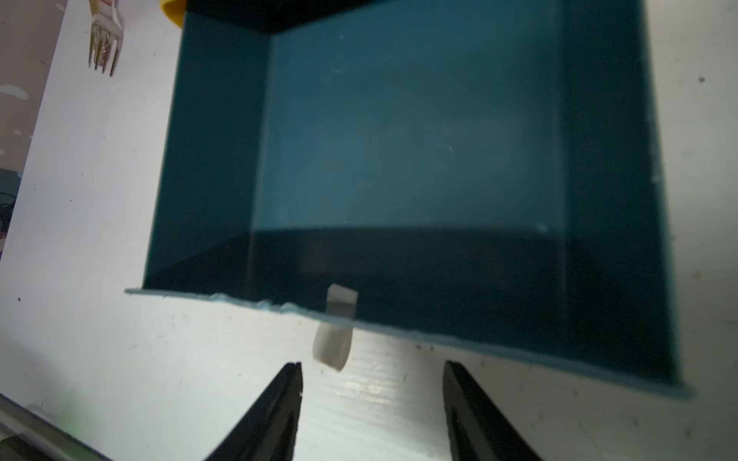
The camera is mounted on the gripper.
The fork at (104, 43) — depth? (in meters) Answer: Maybe 0.319m.
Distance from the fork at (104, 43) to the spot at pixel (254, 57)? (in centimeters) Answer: Approximately 31.0cm.
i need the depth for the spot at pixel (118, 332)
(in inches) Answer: Maybe 8.8in.
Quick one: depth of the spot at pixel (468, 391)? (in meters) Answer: Roughly 0.076m.
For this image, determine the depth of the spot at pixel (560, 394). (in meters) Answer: Close to 0.106m.
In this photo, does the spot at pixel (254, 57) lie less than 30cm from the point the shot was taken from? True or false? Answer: True.
